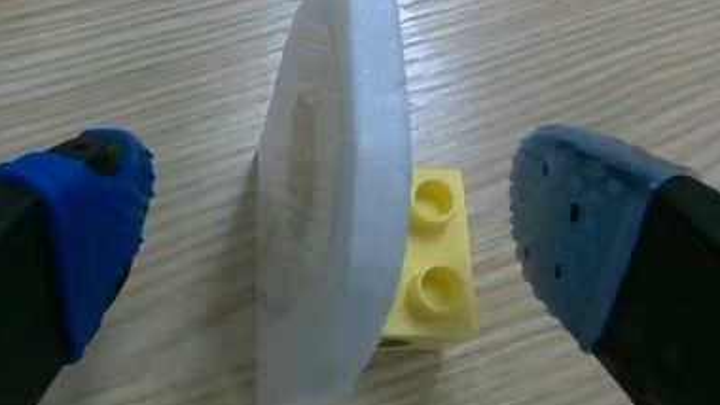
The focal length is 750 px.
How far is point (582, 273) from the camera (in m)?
0.114
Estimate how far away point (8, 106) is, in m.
0.168
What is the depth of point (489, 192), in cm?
16.9
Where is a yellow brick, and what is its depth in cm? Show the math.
Pixel: (432, 315)
Edges: (428, 346), (440, 169)
Size in the image = sqrt((440 - 428)^2 + (346 - 169)^2) = 177 px
Real size ≈ 3.4 cm
Depth = focal length * real size / size in the image = 750 * 3.4 / 177 = 14.4 cm
